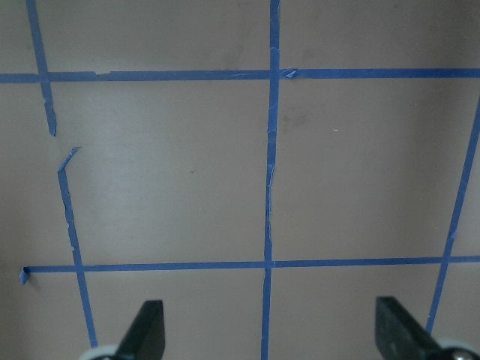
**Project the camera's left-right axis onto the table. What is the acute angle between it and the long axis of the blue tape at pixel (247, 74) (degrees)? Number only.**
1

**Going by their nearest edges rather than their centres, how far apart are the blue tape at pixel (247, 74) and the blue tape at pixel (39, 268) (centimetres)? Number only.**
22.8

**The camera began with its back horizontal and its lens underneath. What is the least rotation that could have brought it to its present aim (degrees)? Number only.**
20

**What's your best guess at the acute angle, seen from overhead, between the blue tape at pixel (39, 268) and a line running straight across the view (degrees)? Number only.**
1

